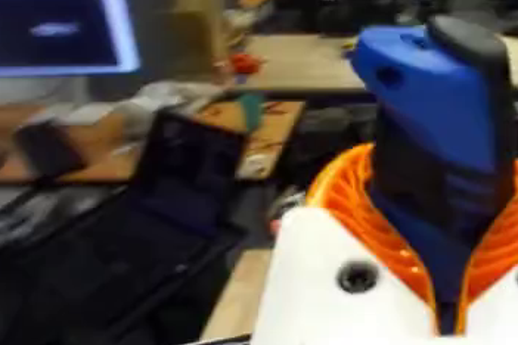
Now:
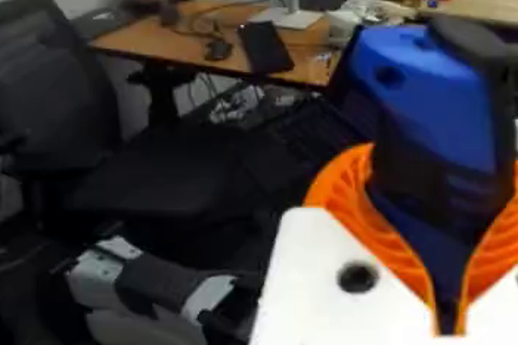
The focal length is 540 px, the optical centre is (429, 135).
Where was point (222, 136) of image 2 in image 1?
[4, 255]
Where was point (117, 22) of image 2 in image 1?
out of view
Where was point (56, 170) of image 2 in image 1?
out of view
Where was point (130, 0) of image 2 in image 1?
out of view
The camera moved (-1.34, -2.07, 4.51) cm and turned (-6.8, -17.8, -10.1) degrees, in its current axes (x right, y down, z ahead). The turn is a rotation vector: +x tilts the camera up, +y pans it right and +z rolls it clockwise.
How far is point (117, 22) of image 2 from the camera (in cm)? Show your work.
Match in image 1: out of view, so can't triangulate
Estimated depth ~ 209.4 cm
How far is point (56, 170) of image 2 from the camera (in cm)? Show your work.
Match in image 1: out of view, so can't triangulate
Estimated depth ~ 137.2 cm
